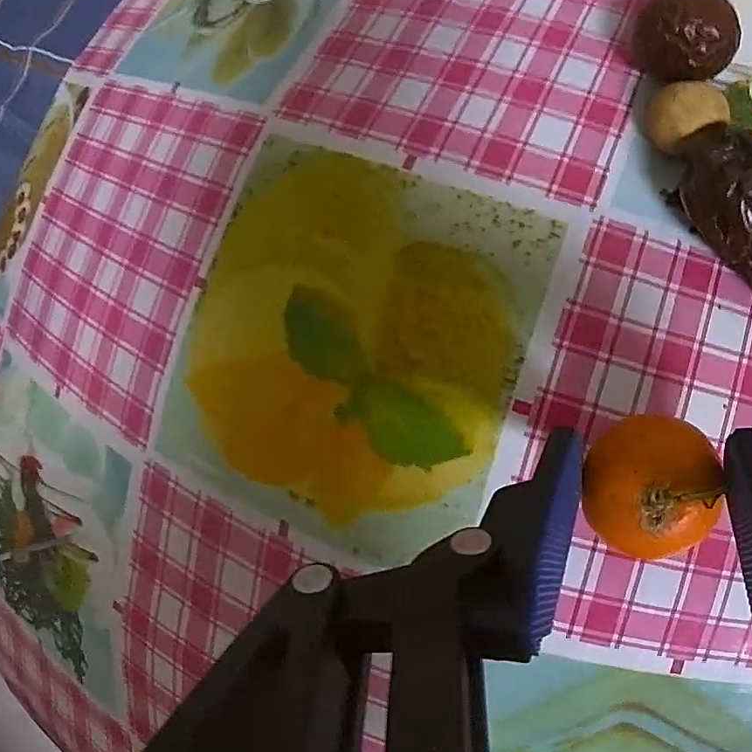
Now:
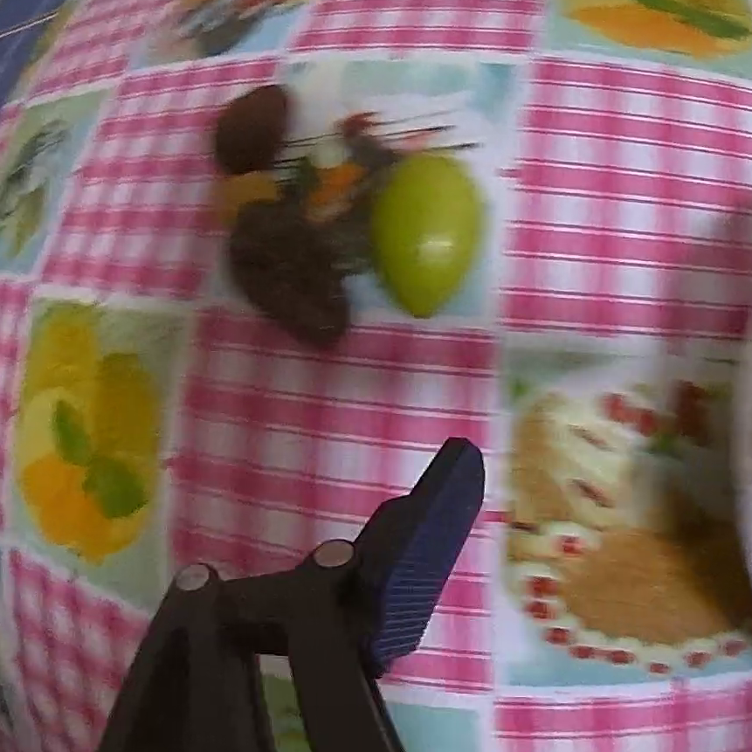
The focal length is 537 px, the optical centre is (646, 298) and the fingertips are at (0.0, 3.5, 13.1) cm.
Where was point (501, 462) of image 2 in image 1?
out of view
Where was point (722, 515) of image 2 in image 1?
out of view
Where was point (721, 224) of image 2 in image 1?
out of view
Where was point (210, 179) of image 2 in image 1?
[607, 67]
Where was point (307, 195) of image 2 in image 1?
out of view
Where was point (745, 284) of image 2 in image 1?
out of view
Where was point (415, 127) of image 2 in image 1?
out of view
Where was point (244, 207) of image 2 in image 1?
[711, 126]
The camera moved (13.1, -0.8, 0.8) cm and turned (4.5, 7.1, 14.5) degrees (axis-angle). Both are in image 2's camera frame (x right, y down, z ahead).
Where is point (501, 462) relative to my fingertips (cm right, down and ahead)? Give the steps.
Same point in image 1: out of view, so can't triangulate
Depth ≈ 16.3 cm
Right of the camera ≈ -4.6 cm
Down from the camera ≈ 5.3 cm
Offset = (right, down, depth) - fingertips = (-4.6, 5.3, 16.3) - (0.0, 3.5, 13.1) = (-4.6, 1.8, 3.2) cm
Between the fingers? no
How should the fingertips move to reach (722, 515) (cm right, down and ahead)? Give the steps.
Same point in image 1: out of view, so can't triangulate
Depth ≈ 17.2 cm
Right of the camera ≈ 2.6 cm
Down from the camera ≈ 7.4 cm
Offset = (right, down, depth) - fingertips = (2.6, 7.4, 17.2) - (0.0, 3.5, 13.1) = (2.6, 3.9, 4.1) cm
Between the fingers? no
